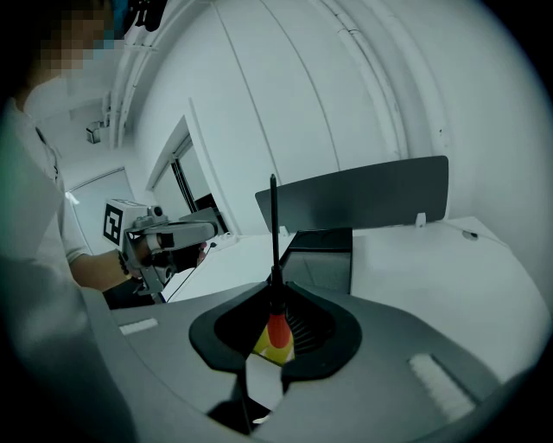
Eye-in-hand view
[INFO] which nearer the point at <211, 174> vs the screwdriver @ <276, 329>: the screwdriver @ <276, 329>
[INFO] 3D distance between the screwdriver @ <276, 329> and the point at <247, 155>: 777 millimetres
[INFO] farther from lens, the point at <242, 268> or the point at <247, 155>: the point at <247, 155>
